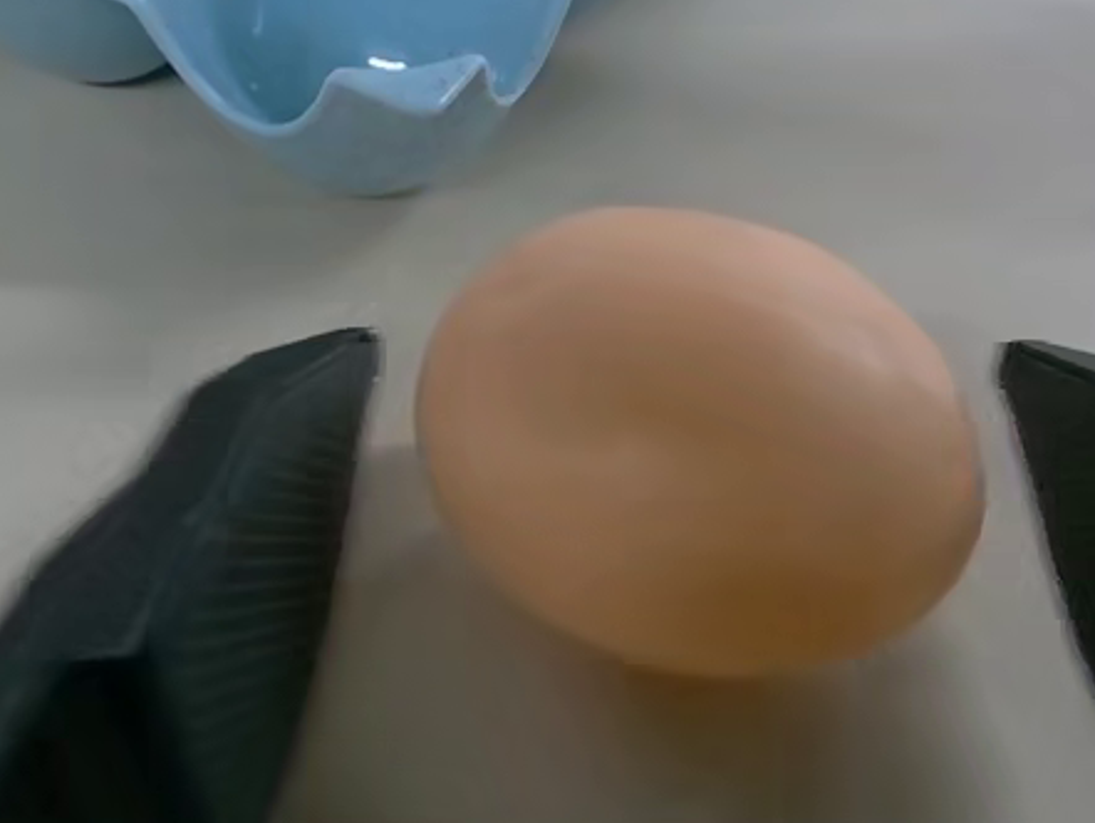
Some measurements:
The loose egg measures 5.1 cm across.
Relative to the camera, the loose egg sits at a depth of 8.0 cm.
